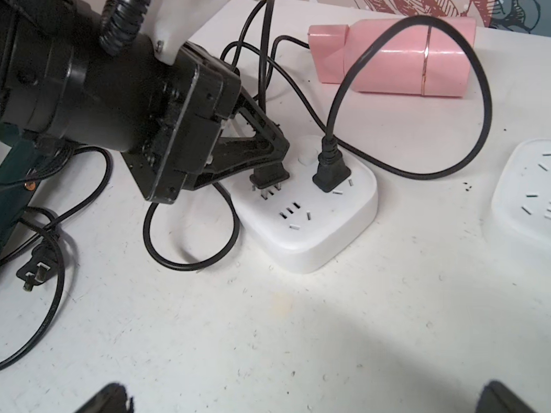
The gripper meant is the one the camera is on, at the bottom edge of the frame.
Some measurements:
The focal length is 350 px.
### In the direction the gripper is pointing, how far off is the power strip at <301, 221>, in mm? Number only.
157

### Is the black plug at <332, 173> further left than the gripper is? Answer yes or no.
no

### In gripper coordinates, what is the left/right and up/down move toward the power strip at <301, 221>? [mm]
left by 4; down by 38

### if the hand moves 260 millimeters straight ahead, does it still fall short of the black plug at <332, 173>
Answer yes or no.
no

